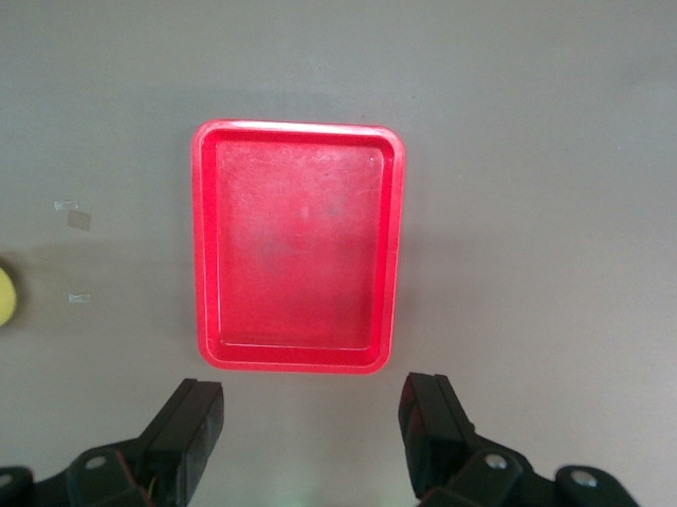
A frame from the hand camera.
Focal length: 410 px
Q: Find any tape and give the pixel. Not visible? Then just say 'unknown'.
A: column 4, row 297
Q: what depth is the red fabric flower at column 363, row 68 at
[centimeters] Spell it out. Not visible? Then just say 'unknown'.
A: unknown
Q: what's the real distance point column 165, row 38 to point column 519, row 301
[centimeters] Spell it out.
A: Fifty-eight centimetres.
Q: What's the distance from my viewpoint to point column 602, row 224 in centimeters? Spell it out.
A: Fifty-six centimetres.
